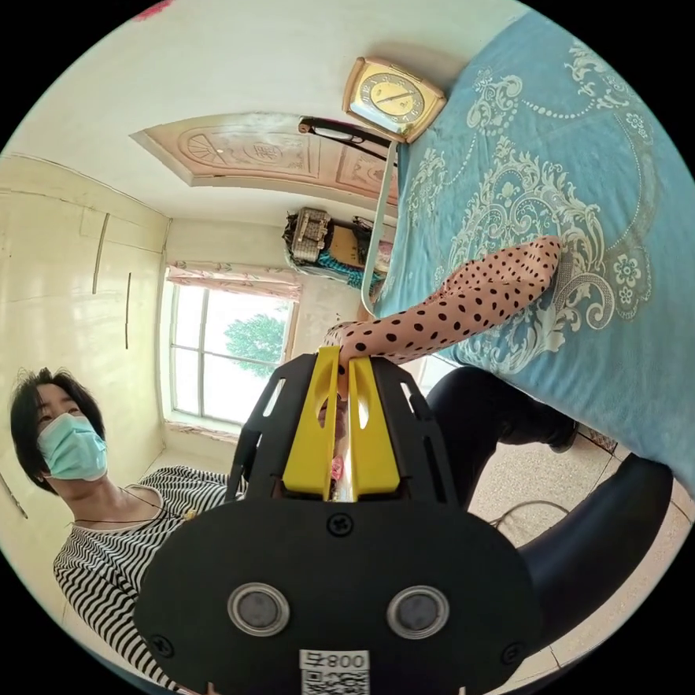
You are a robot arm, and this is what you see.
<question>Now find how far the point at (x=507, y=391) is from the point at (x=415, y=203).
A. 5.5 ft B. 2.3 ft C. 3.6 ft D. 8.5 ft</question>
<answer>B.</answer>
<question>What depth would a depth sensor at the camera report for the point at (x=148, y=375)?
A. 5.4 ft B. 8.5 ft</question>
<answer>B.</answer>
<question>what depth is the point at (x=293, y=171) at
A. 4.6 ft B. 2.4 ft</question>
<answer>A.</answer>
